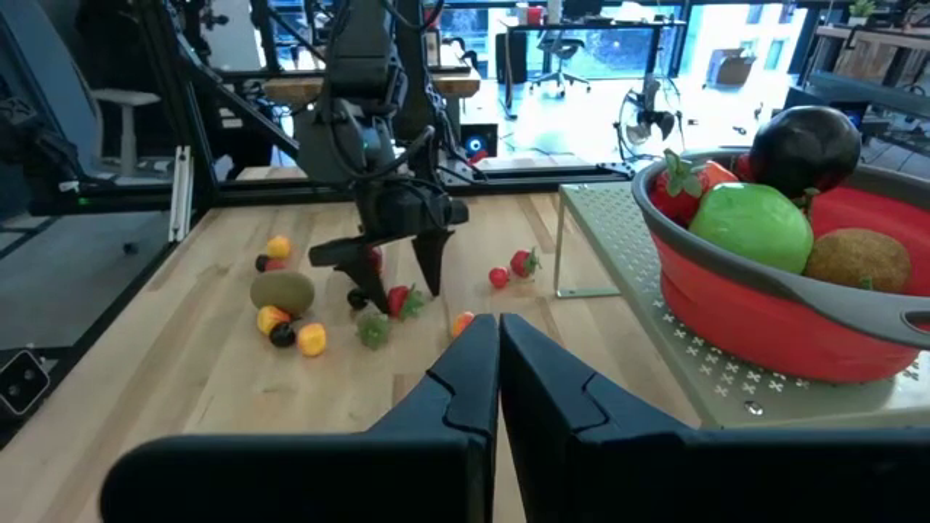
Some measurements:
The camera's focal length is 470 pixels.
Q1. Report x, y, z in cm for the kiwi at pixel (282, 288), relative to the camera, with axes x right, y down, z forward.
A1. (-19.6, 3.0, 51.1)

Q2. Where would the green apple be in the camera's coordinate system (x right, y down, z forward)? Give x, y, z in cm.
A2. (15.5, -2.2, 25.7)

